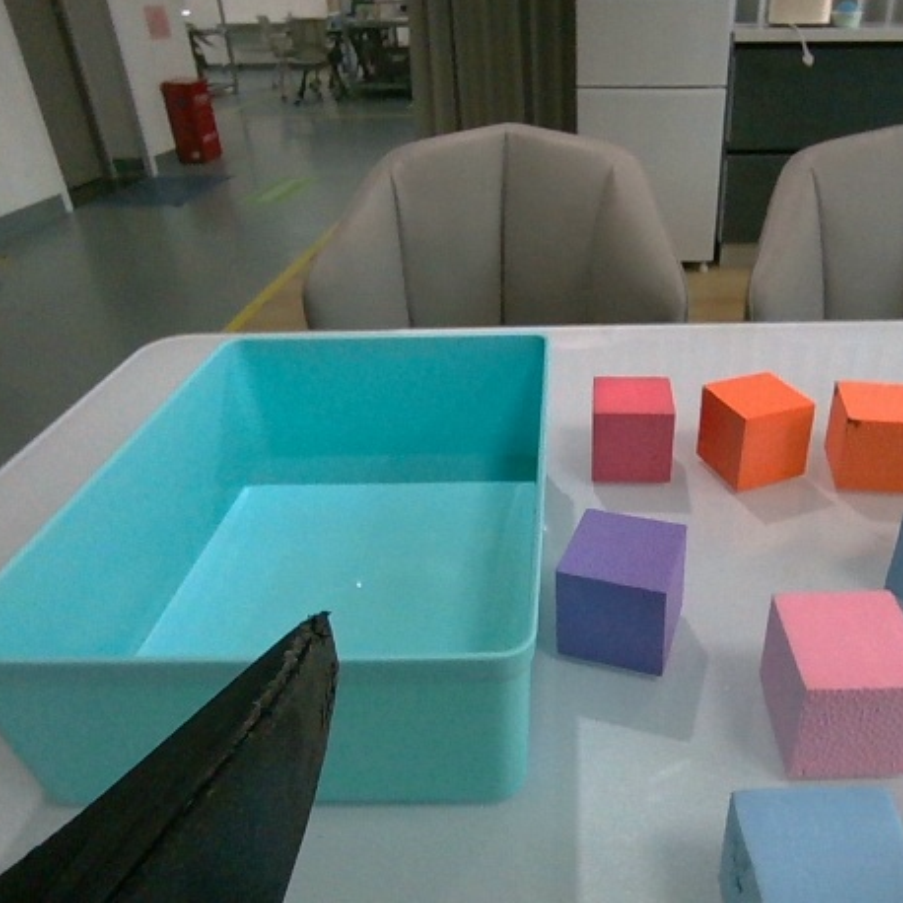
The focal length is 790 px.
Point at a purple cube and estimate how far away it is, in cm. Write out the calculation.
Position in the image: (622, 568)
Edges: (606, 662), (630, 516)
Span in the image = sqrt((630 - 606)^2 + (662 - 516)^2) = 148 px
Real span: about 7.9 cm
Distance from the camera = focal length * real span / span in the image = 790 * 7.9 / 148 = 42.2 cm
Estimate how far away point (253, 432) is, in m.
0.592
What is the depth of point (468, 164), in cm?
102.7
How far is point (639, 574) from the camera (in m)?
0.397
